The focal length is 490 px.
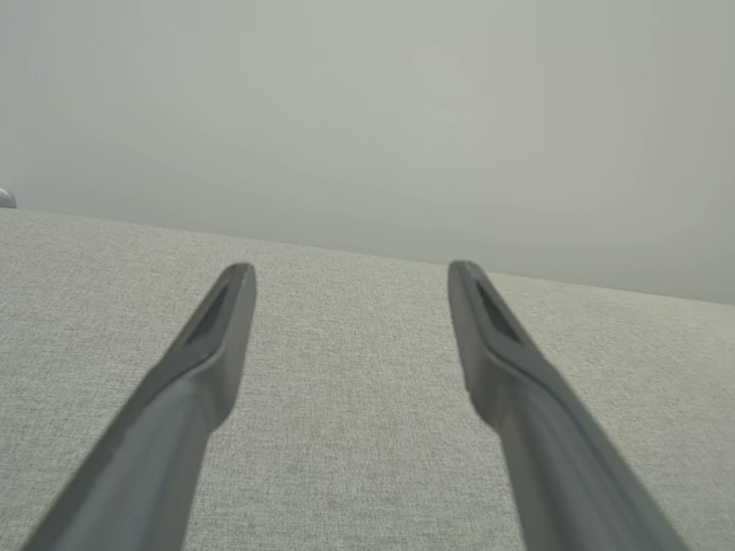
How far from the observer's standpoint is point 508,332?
9.0cm

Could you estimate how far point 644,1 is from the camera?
0.56 meters

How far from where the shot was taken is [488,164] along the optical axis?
0.66 m

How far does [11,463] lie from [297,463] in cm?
13.2

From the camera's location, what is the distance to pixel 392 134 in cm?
63.0

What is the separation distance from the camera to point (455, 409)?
12.13 inches

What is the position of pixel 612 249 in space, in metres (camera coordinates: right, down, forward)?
(0.361, -0.040, 0.747)

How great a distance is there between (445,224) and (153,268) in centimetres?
44.6

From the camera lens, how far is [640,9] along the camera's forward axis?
1.851 feet

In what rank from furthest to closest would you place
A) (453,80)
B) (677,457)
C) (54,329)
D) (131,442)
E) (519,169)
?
(519,169) → (453,80) → (677,457) → (54,329) → (131,442)

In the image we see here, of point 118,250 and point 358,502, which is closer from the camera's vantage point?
point 358,502

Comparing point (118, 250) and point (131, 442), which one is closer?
point (131, 442)

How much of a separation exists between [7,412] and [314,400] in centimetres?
15.8

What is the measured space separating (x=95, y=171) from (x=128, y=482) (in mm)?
688

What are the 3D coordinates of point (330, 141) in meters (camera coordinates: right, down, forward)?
(-0.048, -0.176, 0.631)

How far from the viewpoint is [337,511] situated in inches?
9.30

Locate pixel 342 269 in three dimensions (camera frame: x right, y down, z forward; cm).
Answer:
(-2.2, -0.6, 43.8)

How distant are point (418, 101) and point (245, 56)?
219mm

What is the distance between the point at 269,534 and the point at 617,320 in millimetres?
381

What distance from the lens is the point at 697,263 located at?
77.1cm

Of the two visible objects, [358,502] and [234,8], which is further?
[234,8]

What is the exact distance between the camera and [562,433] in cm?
7.0

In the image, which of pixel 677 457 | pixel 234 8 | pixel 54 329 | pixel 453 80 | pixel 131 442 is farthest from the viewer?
pixel 453 80
